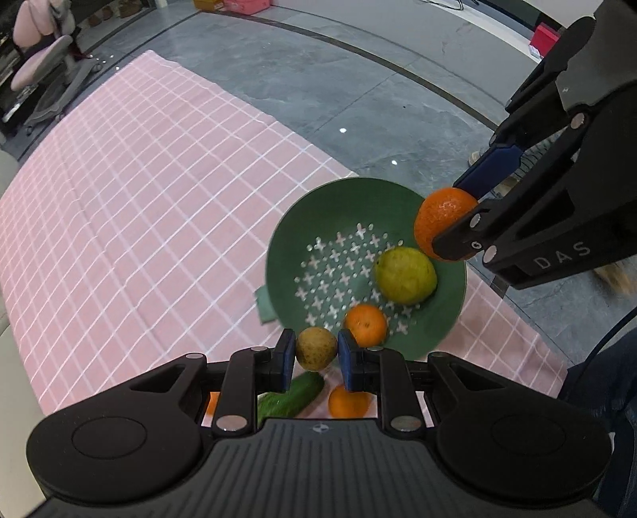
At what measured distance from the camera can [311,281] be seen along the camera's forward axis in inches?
13.61

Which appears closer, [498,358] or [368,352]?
[368,352]

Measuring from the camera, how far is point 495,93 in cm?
99.0

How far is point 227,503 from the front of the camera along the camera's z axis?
0.117ft

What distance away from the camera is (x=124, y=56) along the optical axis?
4.043 ft

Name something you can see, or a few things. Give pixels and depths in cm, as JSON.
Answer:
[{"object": "speckled brownish fruit", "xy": [316, 349], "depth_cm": 14.1}, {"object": "smooth yellow-green fruit", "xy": [405, 275], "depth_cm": 28.5}]

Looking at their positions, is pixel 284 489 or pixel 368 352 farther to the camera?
pixel 368 352

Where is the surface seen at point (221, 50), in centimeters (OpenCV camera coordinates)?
(-48.5, -107.4, 113.5)

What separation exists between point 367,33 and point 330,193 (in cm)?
142.0

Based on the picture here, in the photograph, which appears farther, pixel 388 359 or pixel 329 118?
pixel 329 118

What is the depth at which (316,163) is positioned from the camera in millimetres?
400

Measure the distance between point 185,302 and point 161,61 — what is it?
2.027ft

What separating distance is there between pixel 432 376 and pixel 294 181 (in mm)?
344

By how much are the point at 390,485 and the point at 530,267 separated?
7.6 centimetres

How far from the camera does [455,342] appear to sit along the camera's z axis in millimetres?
320

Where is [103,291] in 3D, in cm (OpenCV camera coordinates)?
(-30.8, 3.5, 34.2)

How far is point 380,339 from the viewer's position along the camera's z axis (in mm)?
294

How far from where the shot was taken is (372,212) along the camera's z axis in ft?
1.111
